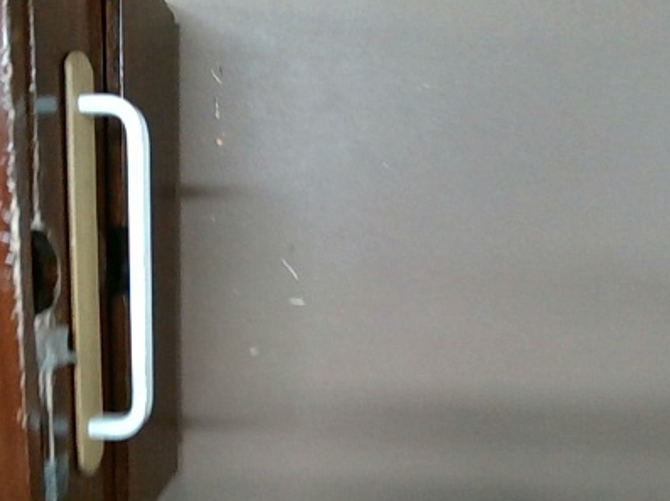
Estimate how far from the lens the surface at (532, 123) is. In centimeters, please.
45.0 centimeters.
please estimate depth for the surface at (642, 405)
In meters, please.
0.457 meters.
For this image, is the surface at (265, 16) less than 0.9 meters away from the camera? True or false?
True.
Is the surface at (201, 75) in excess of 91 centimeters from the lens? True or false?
False.
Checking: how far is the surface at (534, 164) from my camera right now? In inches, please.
17.8 inches.
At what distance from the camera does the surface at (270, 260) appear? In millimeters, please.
461 millimeters.
